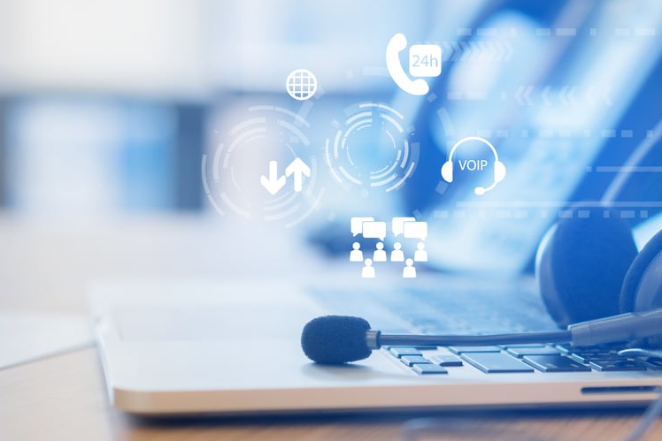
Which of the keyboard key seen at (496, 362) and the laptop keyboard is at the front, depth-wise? the keyboard key
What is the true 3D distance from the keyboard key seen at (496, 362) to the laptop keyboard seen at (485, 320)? around 0.080 m
